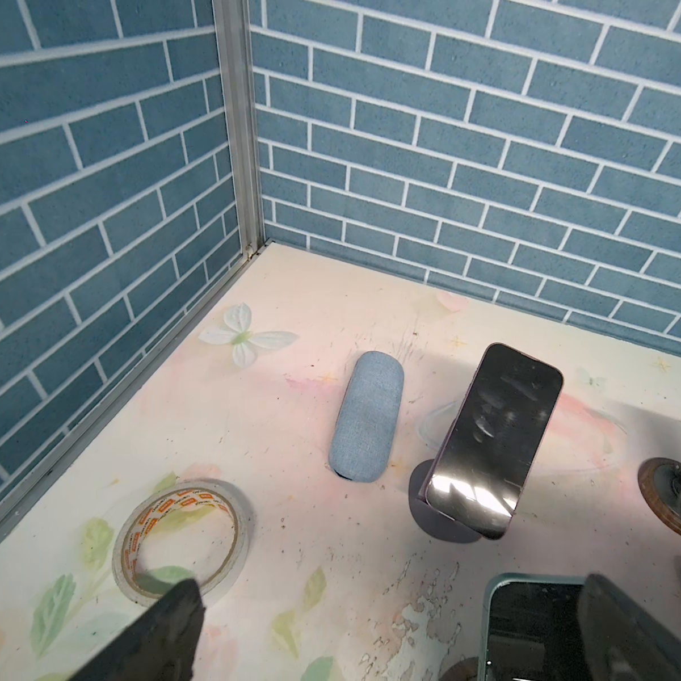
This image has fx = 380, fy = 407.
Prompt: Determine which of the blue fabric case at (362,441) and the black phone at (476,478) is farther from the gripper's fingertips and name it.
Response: blue fabric case

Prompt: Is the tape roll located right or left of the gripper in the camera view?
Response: left

